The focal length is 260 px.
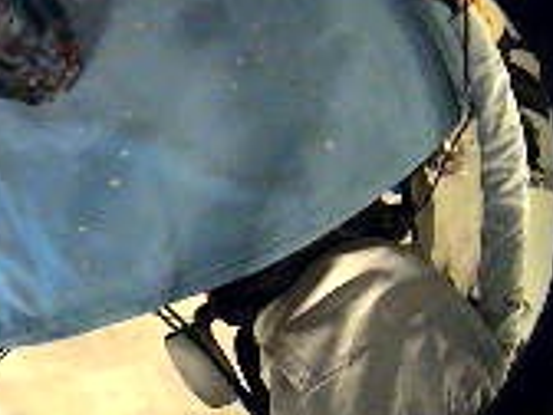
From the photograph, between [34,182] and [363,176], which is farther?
[363,176]

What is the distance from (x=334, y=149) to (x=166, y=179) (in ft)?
0.597

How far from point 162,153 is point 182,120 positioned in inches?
1.47

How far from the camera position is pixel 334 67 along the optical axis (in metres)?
0.278

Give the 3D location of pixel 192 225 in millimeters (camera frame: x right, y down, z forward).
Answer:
(-81, 19, 251)

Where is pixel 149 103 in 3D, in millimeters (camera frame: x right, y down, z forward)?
(-111, -100, 210)

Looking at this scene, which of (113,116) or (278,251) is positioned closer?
(113,116)

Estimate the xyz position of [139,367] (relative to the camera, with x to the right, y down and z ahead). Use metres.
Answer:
(-0.655, 0.940, 1.189)

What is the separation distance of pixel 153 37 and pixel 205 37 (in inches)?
2.06

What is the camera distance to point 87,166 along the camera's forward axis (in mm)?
196

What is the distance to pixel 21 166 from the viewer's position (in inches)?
6.46

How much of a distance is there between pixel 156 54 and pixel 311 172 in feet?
0.648

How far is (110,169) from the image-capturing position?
20.6 centimetres

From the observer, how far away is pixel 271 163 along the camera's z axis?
26.9 cm

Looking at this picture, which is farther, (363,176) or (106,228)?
(363,176)

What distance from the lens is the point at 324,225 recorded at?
1.016 ft

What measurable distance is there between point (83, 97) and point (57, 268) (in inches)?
7.45

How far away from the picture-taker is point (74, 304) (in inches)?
8.39

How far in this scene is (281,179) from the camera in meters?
0.277

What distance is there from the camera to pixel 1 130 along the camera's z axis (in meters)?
0.146
